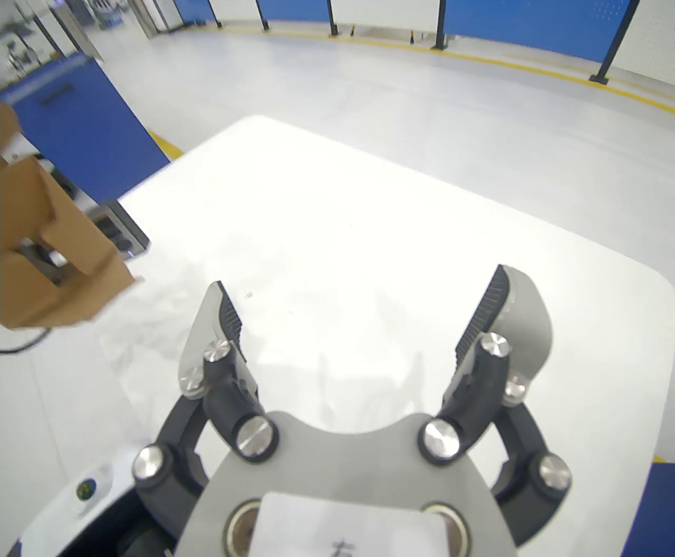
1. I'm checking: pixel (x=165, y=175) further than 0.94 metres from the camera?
Nope.
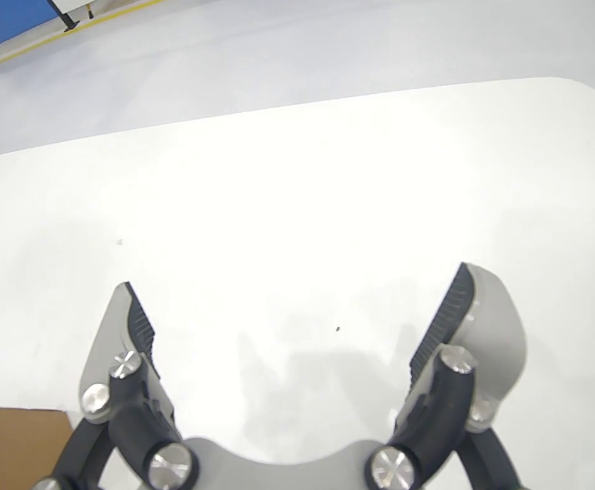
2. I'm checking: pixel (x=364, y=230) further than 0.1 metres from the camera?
Yep.
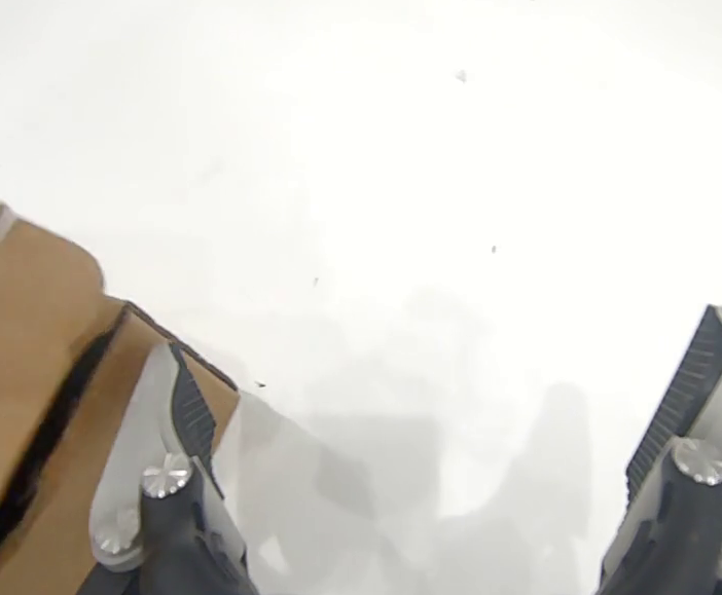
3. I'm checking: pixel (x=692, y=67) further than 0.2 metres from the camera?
Yep.
